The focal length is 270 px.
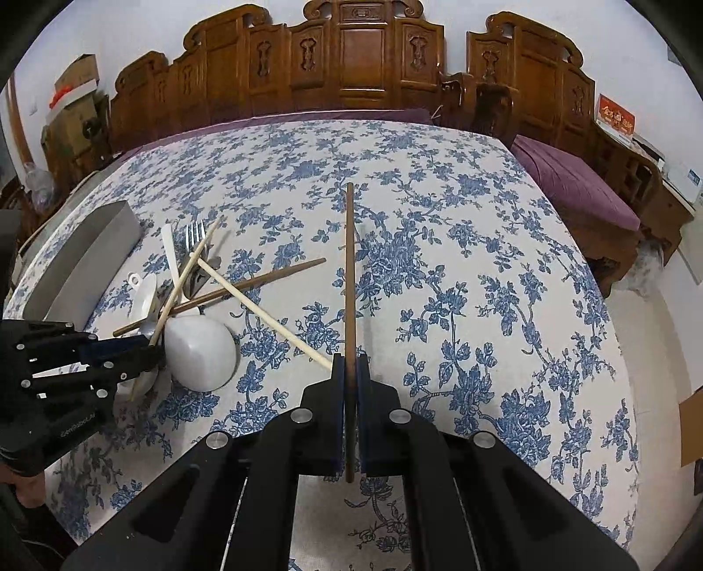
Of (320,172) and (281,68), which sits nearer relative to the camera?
(320,172)

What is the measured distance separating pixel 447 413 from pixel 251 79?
1458 millimetres

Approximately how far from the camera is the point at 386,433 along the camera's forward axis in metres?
0.075

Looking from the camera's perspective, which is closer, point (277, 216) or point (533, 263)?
point (533, 263)

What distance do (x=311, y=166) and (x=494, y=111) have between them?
0.647 meters

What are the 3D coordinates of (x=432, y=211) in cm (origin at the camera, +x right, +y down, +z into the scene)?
(9.0, -9.3, 27.9)

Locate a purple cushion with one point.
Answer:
[571,185]

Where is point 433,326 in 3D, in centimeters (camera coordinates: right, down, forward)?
(6.1, 2.2, 19.1)

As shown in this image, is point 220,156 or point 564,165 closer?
point 220,156

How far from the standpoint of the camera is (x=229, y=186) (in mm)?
338

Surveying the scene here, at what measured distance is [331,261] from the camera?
0.234 m

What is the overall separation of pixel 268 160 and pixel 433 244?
0.306 m

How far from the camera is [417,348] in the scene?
7.11 inches

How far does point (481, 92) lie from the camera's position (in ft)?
1.849

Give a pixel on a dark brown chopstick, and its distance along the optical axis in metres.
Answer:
[349,272], 0.152 metres

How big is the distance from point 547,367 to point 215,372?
0.798ft

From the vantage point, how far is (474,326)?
0.189 meters

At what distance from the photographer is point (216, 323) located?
187 millimetres

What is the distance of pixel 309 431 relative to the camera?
0.075 metres
